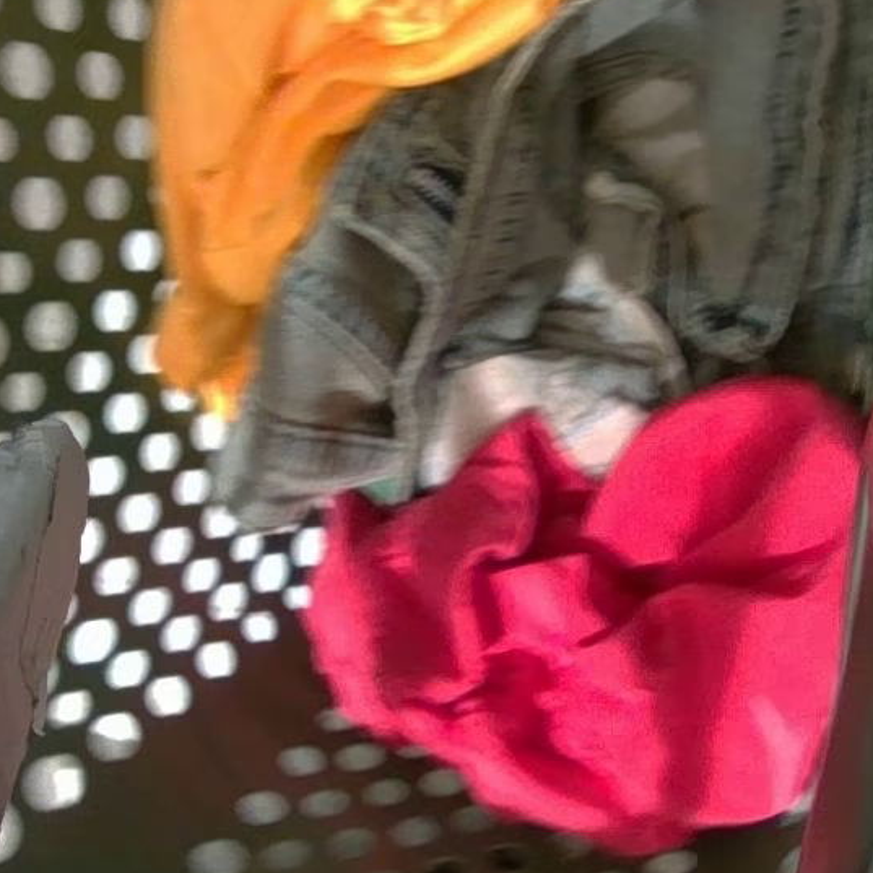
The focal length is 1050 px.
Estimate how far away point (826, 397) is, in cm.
32.1
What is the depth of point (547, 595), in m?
0.349
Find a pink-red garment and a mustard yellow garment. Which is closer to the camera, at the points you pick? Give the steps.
Pink-red garment: at (576, 628), depth ≈ 34.2 cm
Mustard yellow garment: at (338, 2), depth ≈ 30.5 cm
Depths: 30.5 < 34.2
Answer: mustard yellow garment
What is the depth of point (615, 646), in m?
0.333
